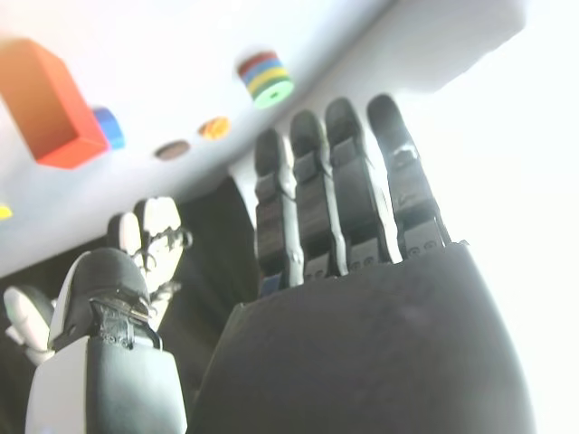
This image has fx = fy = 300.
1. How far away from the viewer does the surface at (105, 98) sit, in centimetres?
Approx. 22.8 cm
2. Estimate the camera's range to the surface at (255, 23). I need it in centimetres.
Approx. 23.6 cm
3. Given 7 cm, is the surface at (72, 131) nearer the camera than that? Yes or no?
No
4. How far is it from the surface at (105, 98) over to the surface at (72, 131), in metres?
Approx. 0.099 m
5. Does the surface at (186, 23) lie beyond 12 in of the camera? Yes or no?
No
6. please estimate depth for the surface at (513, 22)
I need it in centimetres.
Approx. 25.3 cm
